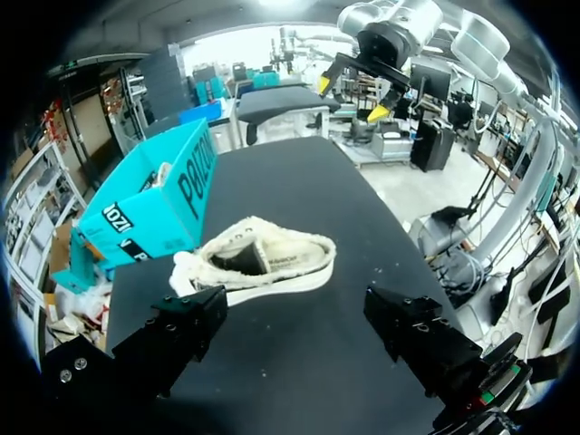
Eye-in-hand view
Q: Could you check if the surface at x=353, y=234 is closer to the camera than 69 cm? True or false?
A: True.
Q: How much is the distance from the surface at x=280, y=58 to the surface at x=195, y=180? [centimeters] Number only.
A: 127.4
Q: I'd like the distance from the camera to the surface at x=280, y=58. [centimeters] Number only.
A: 100.8
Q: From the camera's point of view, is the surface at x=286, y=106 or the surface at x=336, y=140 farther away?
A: surface at x=336, y=140
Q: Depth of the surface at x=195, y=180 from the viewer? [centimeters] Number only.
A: 37.7
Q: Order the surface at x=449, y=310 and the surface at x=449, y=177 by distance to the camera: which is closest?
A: surface at x=449, y=310
